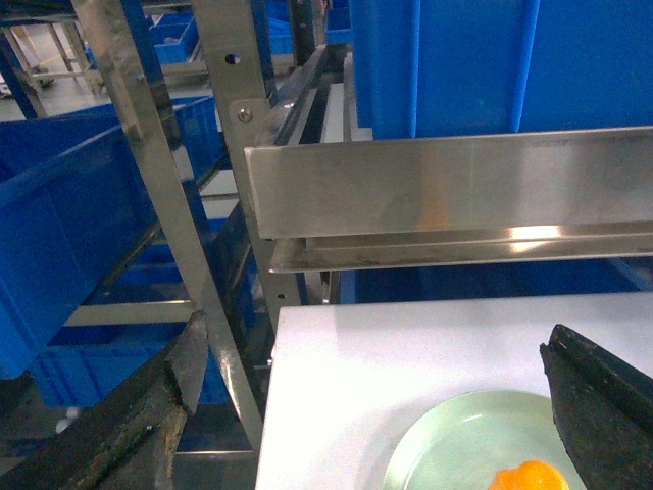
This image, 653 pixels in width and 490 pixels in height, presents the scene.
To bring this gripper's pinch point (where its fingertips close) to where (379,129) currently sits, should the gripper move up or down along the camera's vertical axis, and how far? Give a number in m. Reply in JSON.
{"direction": "up", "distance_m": 0.104}

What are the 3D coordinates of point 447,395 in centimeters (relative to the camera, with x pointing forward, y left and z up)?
(31.4, -8.7, -11.2)

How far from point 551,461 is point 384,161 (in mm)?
231

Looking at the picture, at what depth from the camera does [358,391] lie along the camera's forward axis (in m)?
0.323

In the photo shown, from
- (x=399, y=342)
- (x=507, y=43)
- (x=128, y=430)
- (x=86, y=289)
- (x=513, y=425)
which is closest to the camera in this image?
(x=128, y=430)

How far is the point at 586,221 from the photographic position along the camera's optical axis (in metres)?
0.288

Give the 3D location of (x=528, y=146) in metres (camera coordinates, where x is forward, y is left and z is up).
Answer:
(0.260, -0.124, 0.068)

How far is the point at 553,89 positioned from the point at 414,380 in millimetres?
230

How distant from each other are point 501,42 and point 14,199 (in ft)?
1.436

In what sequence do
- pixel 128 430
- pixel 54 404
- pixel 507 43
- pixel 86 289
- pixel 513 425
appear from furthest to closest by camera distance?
1. pixel 54 404
2. pixel 86 289
3. pixel 513 425
4. pixel 507 43
5. pixel 128 430

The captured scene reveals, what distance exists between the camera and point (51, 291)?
0.445 meters

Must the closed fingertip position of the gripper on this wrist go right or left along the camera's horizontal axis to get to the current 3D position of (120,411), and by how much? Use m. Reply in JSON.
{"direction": "left", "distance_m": 0.046}

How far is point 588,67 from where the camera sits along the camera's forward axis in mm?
244

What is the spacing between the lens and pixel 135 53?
0.326 meters

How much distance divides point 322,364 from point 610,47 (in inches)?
11.70

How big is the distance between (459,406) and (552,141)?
19.2 cm

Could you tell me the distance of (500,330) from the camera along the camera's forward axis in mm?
360

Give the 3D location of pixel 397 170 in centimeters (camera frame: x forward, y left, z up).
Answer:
(27.1, -4.2, 5.4)

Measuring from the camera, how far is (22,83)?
1.053 m

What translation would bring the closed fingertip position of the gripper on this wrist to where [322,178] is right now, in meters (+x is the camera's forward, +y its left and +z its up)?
(0.176, 0.017, 0.073)

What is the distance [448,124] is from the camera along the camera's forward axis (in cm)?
26.3

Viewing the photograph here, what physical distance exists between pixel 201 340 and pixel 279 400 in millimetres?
236

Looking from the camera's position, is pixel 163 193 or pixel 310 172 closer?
pixel 310 172

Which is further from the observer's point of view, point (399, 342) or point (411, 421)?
point (399, 342)

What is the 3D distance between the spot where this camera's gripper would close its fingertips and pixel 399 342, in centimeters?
26.7

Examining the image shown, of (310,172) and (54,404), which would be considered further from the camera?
(54,404)

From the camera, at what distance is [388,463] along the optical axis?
276mm
